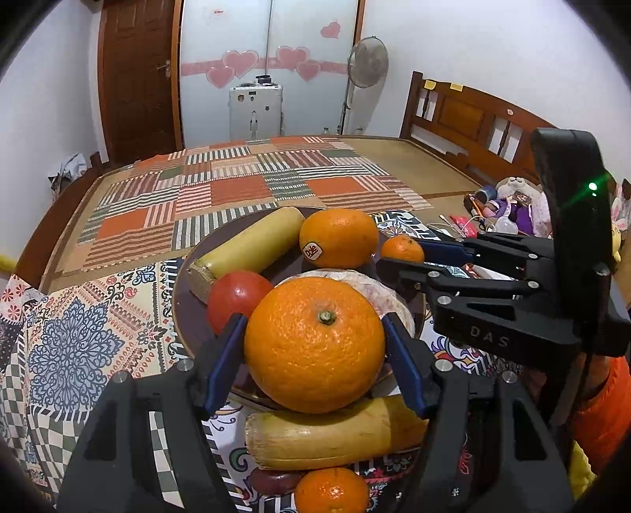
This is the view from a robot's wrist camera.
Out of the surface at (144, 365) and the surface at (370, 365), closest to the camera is the surface at (370, 365).
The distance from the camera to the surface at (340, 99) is 74.6 inches.
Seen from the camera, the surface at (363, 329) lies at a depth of 3.7 inches.
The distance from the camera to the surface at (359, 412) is 3.9 inches.
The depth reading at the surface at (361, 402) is 4.1 inches.
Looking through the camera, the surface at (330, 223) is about 6.8 inches away.
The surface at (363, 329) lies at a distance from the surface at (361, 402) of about 1.8 inches.
